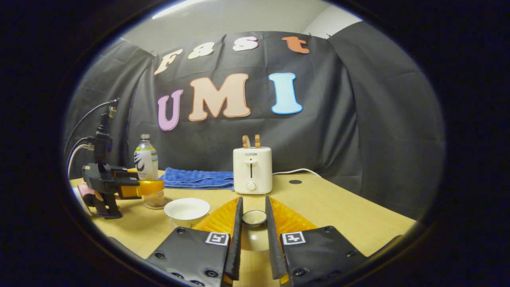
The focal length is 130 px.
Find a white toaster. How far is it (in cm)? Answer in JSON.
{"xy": [252, 158], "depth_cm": 41.9}
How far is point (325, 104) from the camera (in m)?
0.668
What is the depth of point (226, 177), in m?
0.552
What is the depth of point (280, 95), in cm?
71.3
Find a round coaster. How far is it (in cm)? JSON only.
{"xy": [167, 198], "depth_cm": 32.2}
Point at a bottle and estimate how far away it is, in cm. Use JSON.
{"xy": [146, 154], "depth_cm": 23.8}
